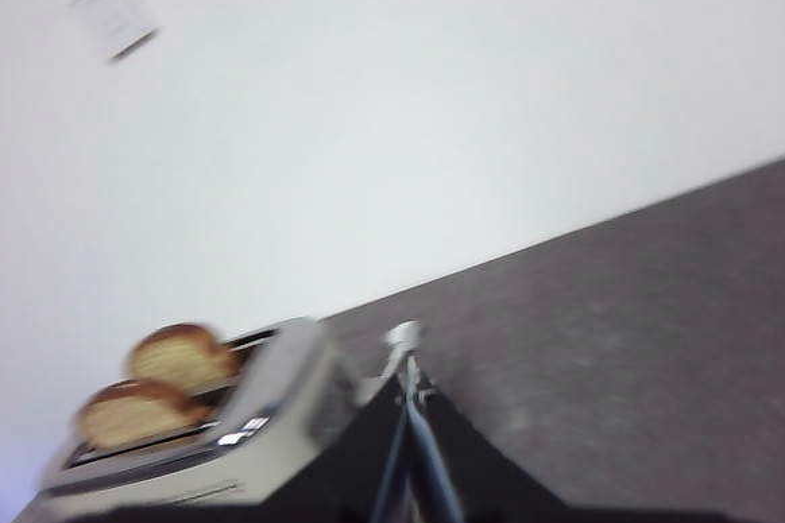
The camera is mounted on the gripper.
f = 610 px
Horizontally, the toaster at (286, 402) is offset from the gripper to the left.
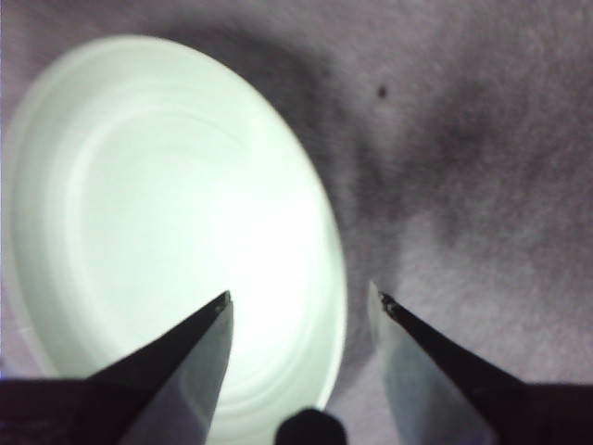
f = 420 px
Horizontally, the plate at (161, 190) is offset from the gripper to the left.
